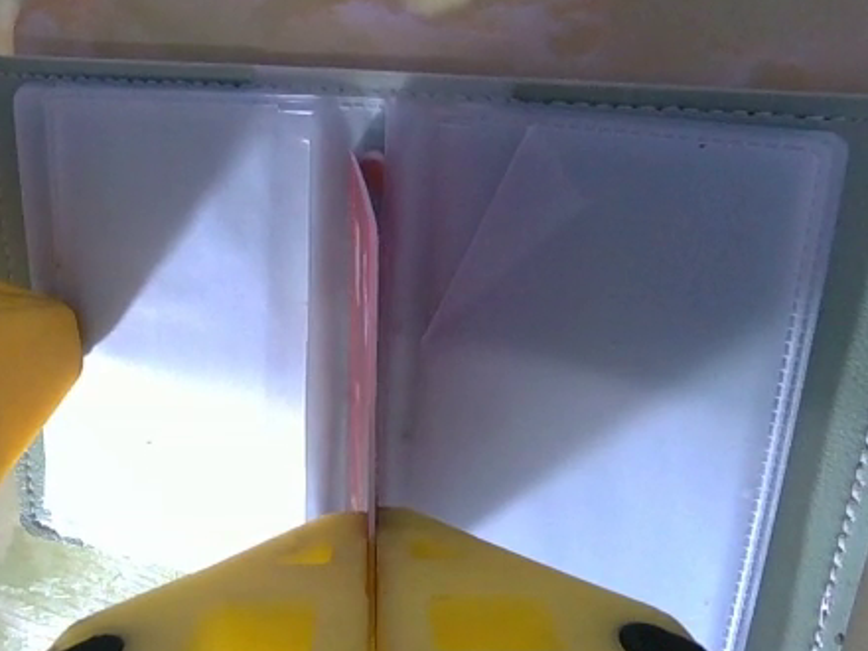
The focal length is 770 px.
Ignoring sideways offset, the red card near column 363, row 346 is ahead of the fingertips along the approach axis by 1.5 in.
The end effector points straight at the red card near column 363, row 346 after shifting 0.0 in left and 0.2 in up.
